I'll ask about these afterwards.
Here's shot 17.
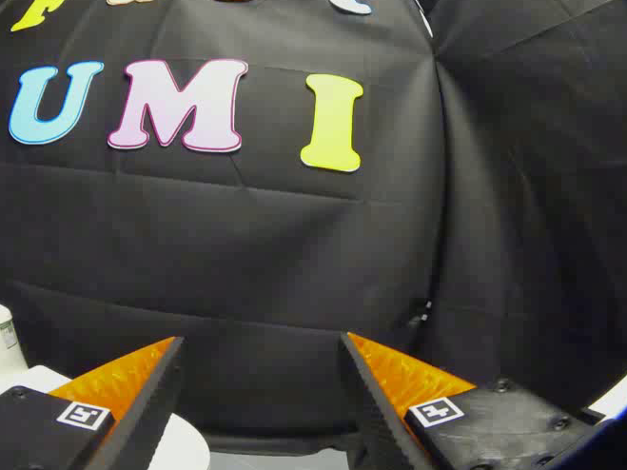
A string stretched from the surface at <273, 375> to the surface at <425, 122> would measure 97.4 cm.
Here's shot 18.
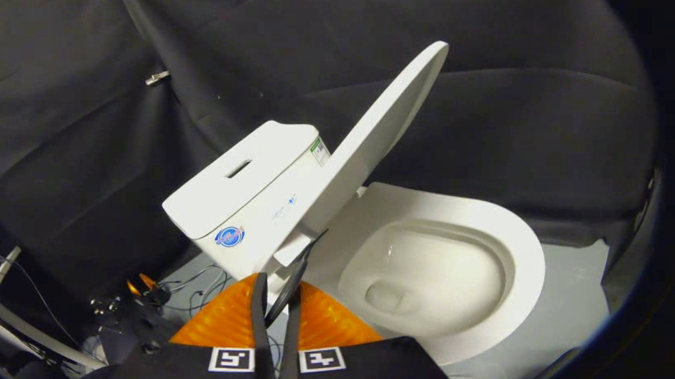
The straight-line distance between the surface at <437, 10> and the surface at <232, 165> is 60.5 cm.
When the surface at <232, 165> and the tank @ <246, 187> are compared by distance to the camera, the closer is the tank @ <246, 187>.
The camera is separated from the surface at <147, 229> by 96.4 cm.
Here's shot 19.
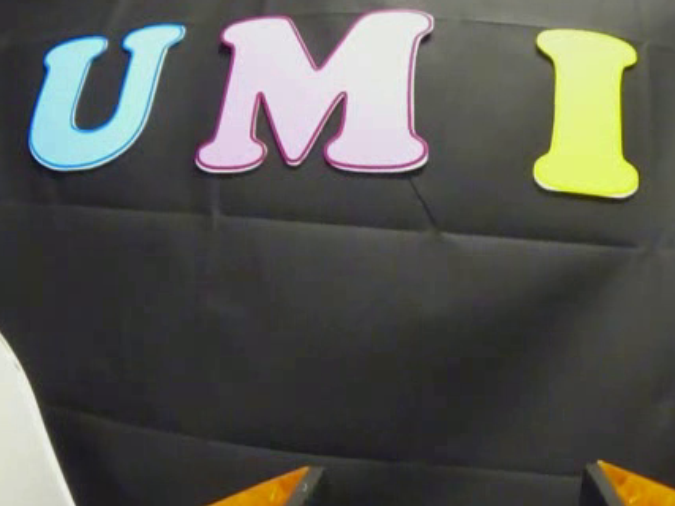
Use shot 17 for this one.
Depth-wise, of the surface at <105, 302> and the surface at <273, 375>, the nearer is the surface at <105, 302>.
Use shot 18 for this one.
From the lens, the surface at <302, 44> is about 65.0 cm away.
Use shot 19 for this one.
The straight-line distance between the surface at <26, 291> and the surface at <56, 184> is 23.2 cm.
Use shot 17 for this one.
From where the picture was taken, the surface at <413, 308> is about 88.8 cm away.
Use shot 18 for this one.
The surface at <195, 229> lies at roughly 39.3 cm from the camera.
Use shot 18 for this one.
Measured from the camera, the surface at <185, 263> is 123.1 cm away.
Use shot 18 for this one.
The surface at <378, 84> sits 65.2 cm from the camera.
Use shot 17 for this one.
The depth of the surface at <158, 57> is 70.6 cm.
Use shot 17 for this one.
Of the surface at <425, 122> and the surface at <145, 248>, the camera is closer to the surface at <145, 248>.
